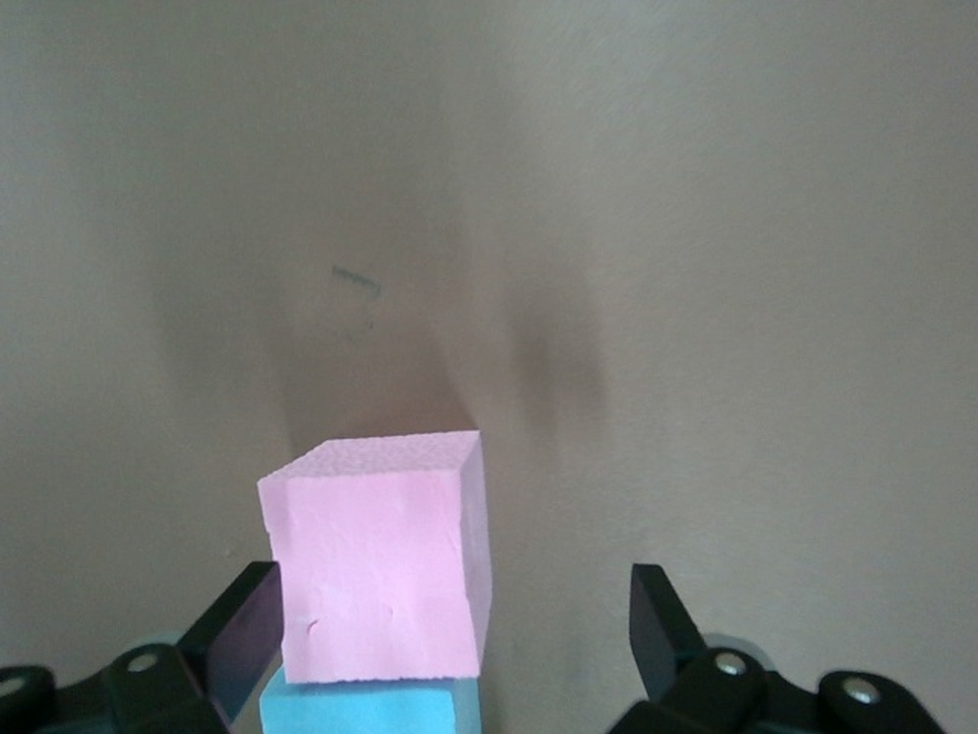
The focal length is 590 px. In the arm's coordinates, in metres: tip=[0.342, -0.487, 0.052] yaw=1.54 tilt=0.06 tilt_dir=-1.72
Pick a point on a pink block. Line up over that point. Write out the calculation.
Pink block: pixel (384, 558)
Going straight down, the gripper lands at: (458, 591)
Gap right in the picture ≈ -0.020 m
Gap up in the picture ≈ 0.009 m
Picture right, in the arm's axes = (cos(yaw), sin(yaw)) = (cos(1.54), sin(1.54)) = (0.031, 1.000)
Picture up, in the arm's axes = (-sin(yaw), cos(yaw)) = (-1.000, 0.031)
Move = gap right * picture right + gap up * picture up = -0.020 * (0.031, 1.000) + 0.009 * (-1.000, 0.031) = (-0.010, -0.020) m
New position = tip + move = (0.342, -0.487) + (-0.010, -0.020) = (0.332, -0.507) m
Length of the move = sqrt((-0.010)^2 + (-0.020)^2) = 0.022 m
Lined up before the move (within 0.02 m)? 0.022 >= 0.02, so no
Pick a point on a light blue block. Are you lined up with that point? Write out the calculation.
Light blue block: pixel (359, 711)
Going straight down, the gripper lands at: (458, 591)
Gap right in the picture ≈ -0.031 m
Gap up in the picture ≈ -0.039 m
Picture right, in the arm's axes = (cos(yaw), sin(yaw)) = (cos(1.54), sin(1.54)) = (0.031, 1.000)
Picture up, in the arm's axes = (-sin(yaw), cos(yaw)) = (-1.000, 0.031)
Move = gap right * picture right + gap up * picture up = -0.031 * (0.031, 1.000) + (-0.039) * (-1.000, 0.031) = (0.038, -0.032) m
New position = tip + move = (0.342, -0.487) + (0.038, -0.032) = (0.380, -0.519) m
Length of the move = sqrt(0.038^2 + (-0.032)^2) = 0.050 m
Lined up (within 0.02 m)? 0.050 >= 0.02, so no
